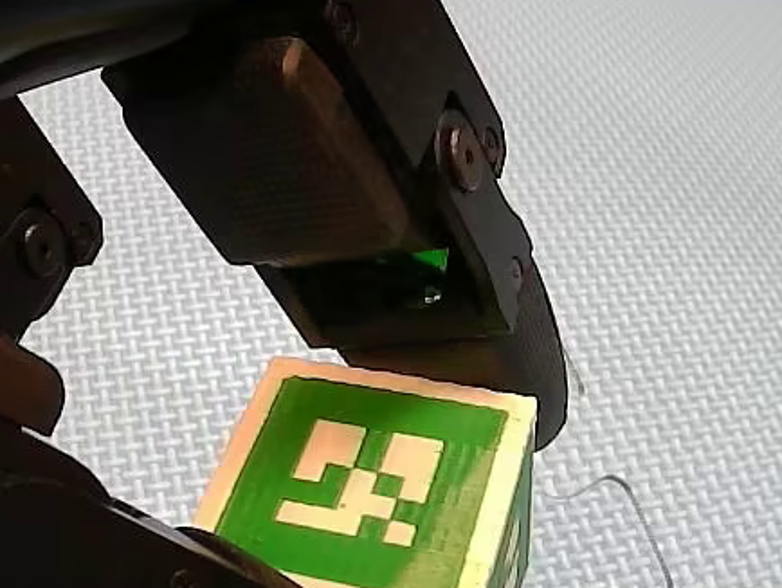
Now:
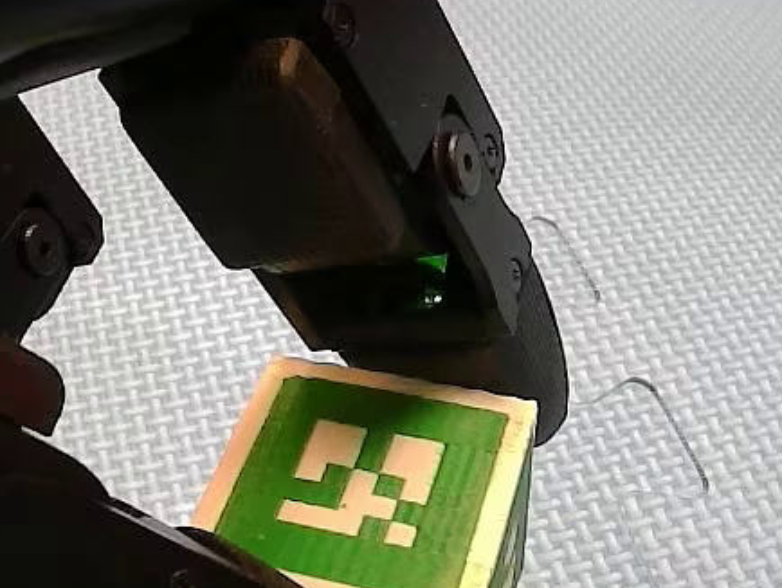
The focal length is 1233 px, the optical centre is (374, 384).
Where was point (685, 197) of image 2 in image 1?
[673, 291]
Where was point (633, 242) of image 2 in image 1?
[619, 336]
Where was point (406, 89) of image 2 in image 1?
moved
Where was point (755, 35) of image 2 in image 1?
[754, 119]
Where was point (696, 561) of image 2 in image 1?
out of view
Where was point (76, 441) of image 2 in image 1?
hidden
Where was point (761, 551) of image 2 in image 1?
out of view
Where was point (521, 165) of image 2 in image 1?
hidden
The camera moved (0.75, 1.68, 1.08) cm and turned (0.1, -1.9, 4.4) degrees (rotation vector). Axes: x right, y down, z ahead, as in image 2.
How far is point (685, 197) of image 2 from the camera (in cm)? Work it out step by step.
Same point in image 1: (673, 291)
Lens distortion: too large to triangulate
Depth ≈ 29.7 cm
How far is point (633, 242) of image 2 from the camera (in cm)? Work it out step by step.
Same point in image 1: (619, 336)
Lens distortion: small
Corrected for the turn = (619, 336) rotated by (-0.1, 1.9, -4.4) degrees = (657, 317)
Disparity in y = 317 − 242 = 75 px
Pixels from centre = 317 − 384 = -67 px
Depth = (focal length × move down − pixels from centre × move ahead) / disparity = (1233 × 1.68 − (-67) × 1.08) / 75 = (2071.44 − (-72.36)) / 75 = 2143.8 / 75 = 28.6 cm
